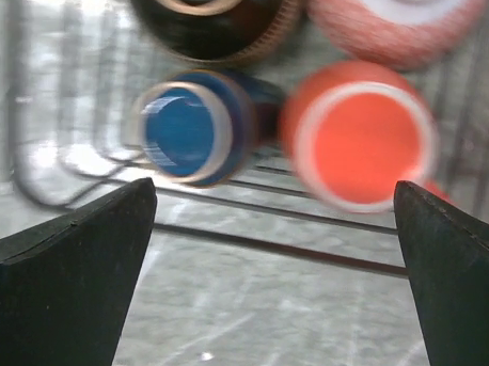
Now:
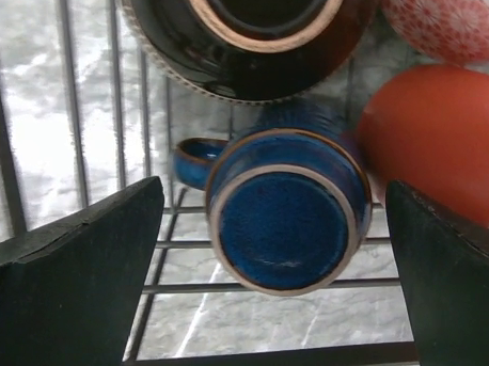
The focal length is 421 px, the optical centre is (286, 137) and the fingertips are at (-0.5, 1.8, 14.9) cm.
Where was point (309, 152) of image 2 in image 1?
[212, 83]
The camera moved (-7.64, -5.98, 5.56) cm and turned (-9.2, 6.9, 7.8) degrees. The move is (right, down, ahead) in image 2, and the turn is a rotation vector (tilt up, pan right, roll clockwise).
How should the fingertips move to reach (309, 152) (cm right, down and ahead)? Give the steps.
Match in image 1: (212, 83)
Lens distortion: small
Corrected for the turn = (212, 83) rotated by (9.2, -6.9, -7.8) degrees = (143, 25)
Parallax in x = 143 - 309 = -166 px
Pixels from centre = 143 - 286 = -143 px
Depth = (focal length * move right - pixels from centre * move ahead) / parallax = (421 * (-7.64) - (-143) * 5.56) / (-166) = (-3216.44 - (-795.08)) / (-166) = -2421.36 / (-166) = 14.6 cm
Right of the camera = (x - centre x) * depth / focal length = (309 - 286) * 14.6 / 421 = 0.8 cm
Down from the camera = (y - centre y) * depth / focal length = (152 - 137) * 14.6 / 421 = 0.5 cm
From the fingertips = (right, down, depth) - fingertips = (0.8, 0.5, 14.6) - (-0.5, 1.8, 14.9) = (1.3, -1.3, -0.3) cm
Would the fingertips close on that exact spot? maybe
